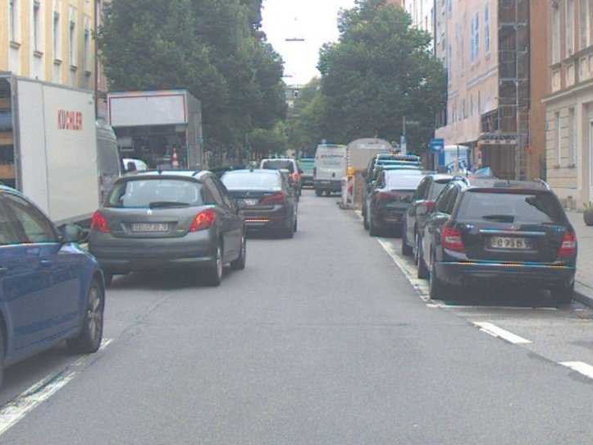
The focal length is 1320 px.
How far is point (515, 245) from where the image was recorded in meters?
15.2

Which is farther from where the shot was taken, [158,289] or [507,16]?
[507,16]

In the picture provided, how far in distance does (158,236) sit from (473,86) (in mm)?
43154

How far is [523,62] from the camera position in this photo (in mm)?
53697

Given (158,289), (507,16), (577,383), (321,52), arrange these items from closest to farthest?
(577,383) → (158,289) → (507,16) → (321,52)

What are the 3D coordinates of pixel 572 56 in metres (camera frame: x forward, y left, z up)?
(41.49, -8.79, 5.03)

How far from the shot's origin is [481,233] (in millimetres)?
15296

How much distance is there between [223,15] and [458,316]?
48.7 m

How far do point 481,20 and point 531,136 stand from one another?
6.86 metres

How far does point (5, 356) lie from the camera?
906cm

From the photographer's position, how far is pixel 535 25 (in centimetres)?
5019

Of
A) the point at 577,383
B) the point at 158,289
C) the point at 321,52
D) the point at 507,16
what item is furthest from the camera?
the point at 321,52

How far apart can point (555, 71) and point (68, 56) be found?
23.6 metres

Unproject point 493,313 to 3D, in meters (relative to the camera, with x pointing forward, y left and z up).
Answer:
(14.59, -2.18, -0.96)

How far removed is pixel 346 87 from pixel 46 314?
2615 inches

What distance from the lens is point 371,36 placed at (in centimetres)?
7778

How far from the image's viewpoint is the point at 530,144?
1979 inches

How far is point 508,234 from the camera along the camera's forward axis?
50.1 ft

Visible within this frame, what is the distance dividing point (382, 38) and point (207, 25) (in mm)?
15321

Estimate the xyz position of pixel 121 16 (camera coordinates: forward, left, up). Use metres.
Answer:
(61.24, 7.96, 8.96)

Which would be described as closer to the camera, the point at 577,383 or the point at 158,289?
the point at 577,383

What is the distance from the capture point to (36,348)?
9.70 m
